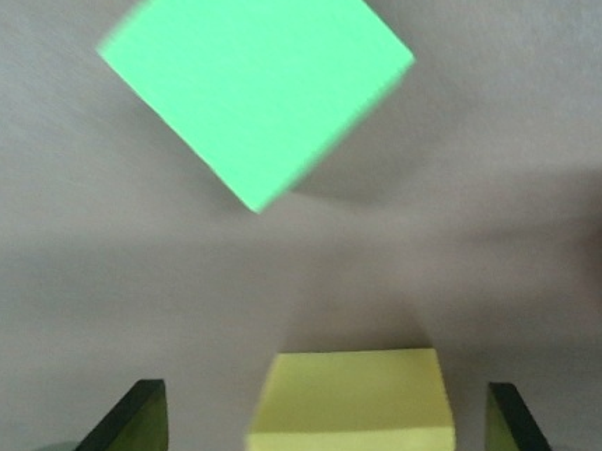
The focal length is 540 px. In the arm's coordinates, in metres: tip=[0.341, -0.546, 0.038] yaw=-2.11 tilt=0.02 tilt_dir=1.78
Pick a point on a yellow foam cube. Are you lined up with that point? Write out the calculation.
Yellow foam cube: at (350, 440)
Spot straight below the gripper: (325, 412)
Gap right in the image ≈ 0.008 m
Gap up in the image ≈ -0.003 m
Image right, in the arm's axes = (cos(yaw), sin(yaw)) = (cos(-2.11), sin(-2.11)) = (-0.513, -0.858)
Image up, in the arm's axes = (-sin(yaw), cos(yaw)) = (0.858, -0.513)
Move = gap right × image right + gap up × image up = 0.008 × (-0.513, -0.858) + (-0.003) × (0.858, -0.513) = (-0.007, -0.005) m
New position = tip + move = (0.341, -0.546) + (-0.007, -0.005) = (0.334, -0.551) m
Distance to move = √((-0.007)² + (-0.005)²) = 0.009 m
Lined up (within 0.02 m)? 0.009 < 0.02, so yes
